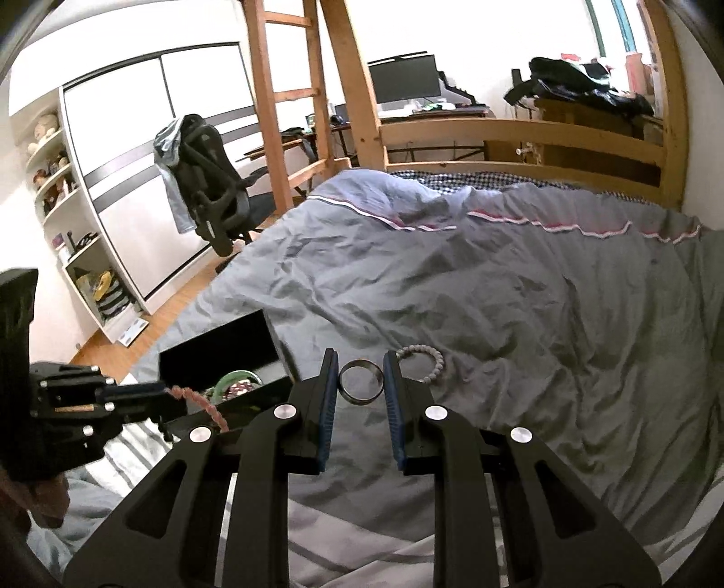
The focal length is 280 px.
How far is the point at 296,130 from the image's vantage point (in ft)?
5.643

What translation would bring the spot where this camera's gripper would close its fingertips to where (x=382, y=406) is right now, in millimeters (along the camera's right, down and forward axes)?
(20, 85, 152)

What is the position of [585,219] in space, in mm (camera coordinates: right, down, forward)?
(440, -145, 409)

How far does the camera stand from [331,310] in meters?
0.394

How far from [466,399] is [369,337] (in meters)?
0.149

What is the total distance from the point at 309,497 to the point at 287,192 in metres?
0.754

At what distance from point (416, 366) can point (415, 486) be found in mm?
139

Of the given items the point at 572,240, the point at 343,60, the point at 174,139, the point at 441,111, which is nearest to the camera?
the point at 572,240

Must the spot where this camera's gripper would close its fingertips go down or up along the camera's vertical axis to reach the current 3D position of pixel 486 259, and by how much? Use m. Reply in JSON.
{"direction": "up", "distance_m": 0.089}

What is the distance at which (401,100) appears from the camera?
157.9 centimetres

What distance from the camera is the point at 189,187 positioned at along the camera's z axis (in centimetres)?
121.3

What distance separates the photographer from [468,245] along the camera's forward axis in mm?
431

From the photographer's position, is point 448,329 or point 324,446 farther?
point 448,329

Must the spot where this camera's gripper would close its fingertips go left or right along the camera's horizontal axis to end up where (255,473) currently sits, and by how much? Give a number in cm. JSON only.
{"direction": "left", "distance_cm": 2.6}

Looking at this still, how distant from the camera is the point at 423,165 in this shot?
83.2 cm

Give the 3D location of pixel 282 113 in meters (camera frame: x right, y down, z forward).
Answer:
(-0.740, -1.658, 2.130)

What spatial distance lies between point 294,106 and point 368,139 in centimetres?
176.8

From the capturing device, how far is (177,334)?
1.236 ft

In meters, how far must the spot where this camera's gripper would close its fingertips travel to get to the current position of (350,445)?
0.172

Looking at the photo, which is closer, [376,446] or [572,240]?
[376,446]

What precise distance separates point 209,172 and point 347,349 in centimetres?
135.7

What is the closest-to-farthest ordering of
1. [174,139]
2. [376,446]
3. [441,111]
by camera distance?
[376,446] < [174,139] < [441,111]

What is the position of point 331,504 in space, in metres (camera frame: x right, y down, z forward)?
(-0.029, 0.200, 0.207)

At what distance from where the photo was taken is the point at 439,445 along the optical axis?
68 millimetres

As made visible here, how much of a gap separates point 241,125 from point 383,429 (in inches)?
108.75

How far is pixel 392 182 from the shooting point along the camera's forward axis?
60.2 cm
